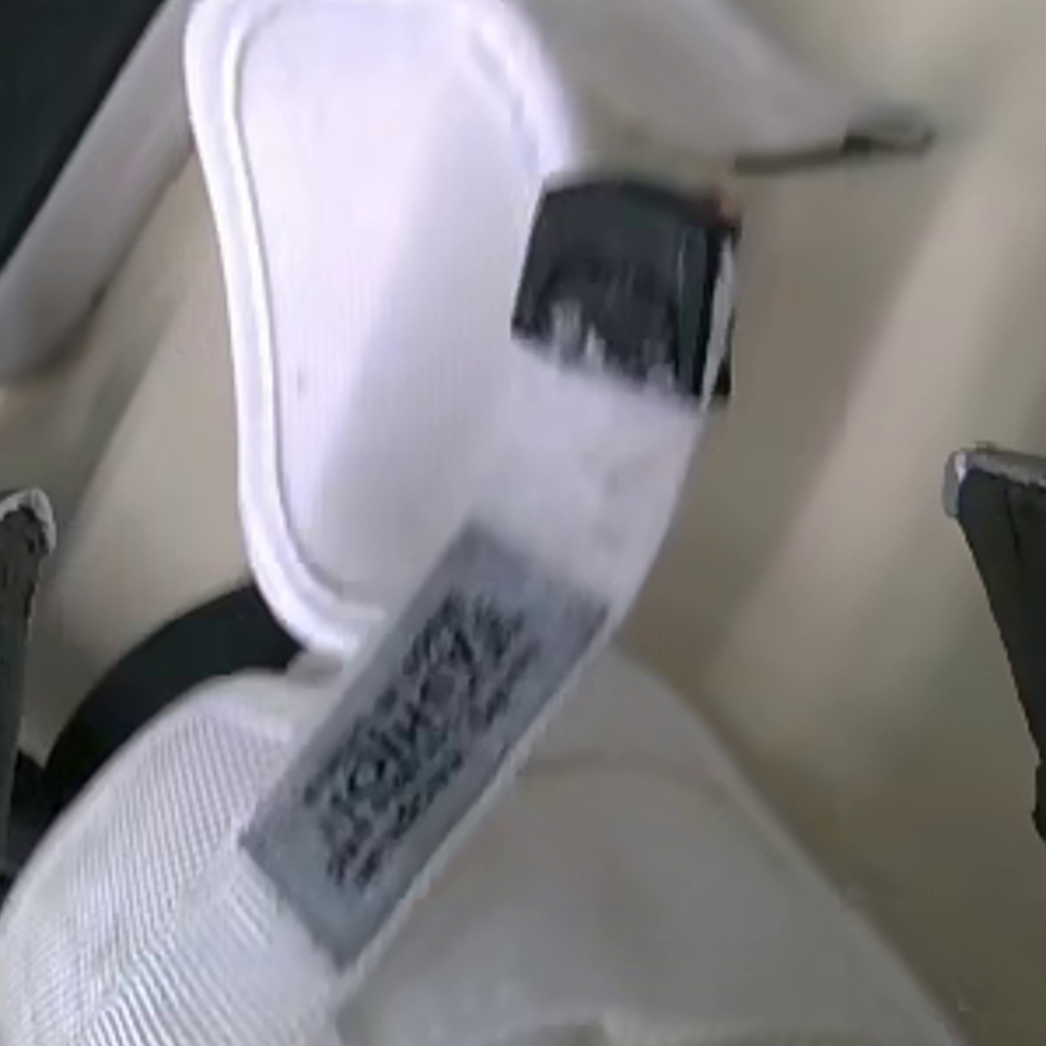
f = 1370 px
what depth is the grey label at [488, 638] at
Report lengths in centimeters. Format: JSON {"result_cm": 11.5}
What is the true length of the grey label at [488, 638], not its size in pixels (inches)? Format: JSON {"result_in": 1.4}
